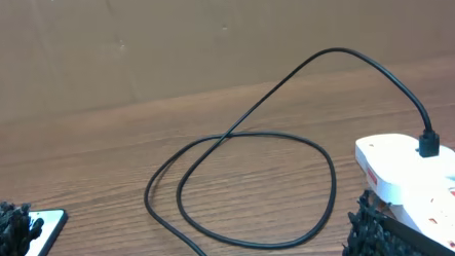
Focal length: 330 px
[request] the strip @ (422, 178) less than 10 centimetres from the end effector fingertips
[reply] No
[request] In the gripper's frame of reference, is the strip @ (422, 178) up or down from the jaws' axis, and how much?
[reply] Down: 10.1 centimetres
